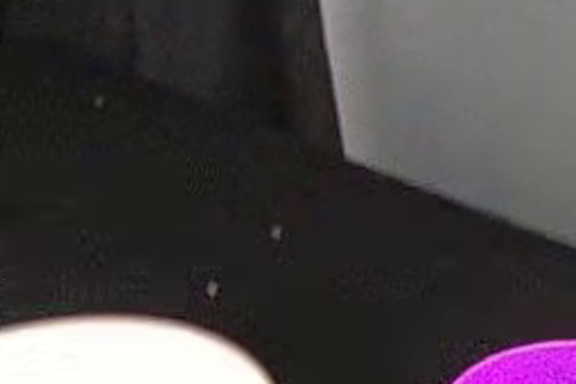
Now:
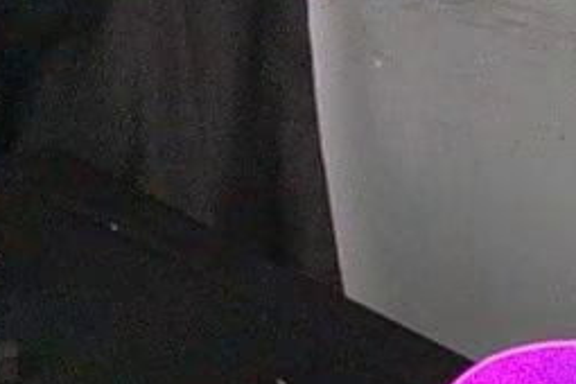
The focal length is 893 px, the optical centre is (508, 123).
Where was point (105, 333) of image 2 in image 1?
[82, 191]
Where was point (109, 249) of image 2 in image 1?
[92, 119]
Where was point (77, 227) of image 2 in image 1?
[60, 101]
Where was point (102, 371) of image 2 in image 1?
[76, 224]
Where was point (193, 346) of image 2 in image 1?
[177, 201]
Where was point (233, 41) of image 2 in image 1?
out of view
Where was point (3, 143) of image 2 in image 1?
out of view
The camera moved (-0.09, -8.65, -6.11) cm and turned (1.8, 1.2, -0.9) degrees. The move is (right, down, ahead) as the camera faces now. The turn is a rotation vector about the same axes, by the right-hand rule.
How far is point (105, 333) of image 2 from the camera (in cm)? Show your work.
In image 1: (82, 191)
Lens distortion: small
Corrected for the turn = (82, 191) rotated by (-1.8, -1.2, 0.9) degrees = (56, 213)
Parallax in y = 213 − 333 = -120 px
Pixels from centre = 213 − 123 = 90 px
Depth = (focal length × move down − pixels from centre × move ahead) ÷ parallax = (893 × (-8.65) − 90 × (-6.11)) ÷ (-120) = (-7724.45 − (-549.9)) ÷ (-120) = -7174.55 ÷ (-120) = 59.8 cm
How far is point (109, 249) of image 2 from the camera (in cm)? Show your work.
In image 1: (92, 119)
Lens distortion: small
Corrected for the turn = (92, 119) rotated by (-1.8, -1.2, 0.9) degrees = (69, 140)
Parallax in y = 140 − 249 = -109 px
Pixels from centre = 140 − 123 = 17 px
Depth = (focal length × move down − pixels from centre × move ahead) ÷ parallax = (893 × (-8.65) − 17 × (-6.11)) ÷ (-109) = (-7724.45 − (-103.87)) ÷ (-109) = -7620.58 ÷ (-109) = 69.9 cm
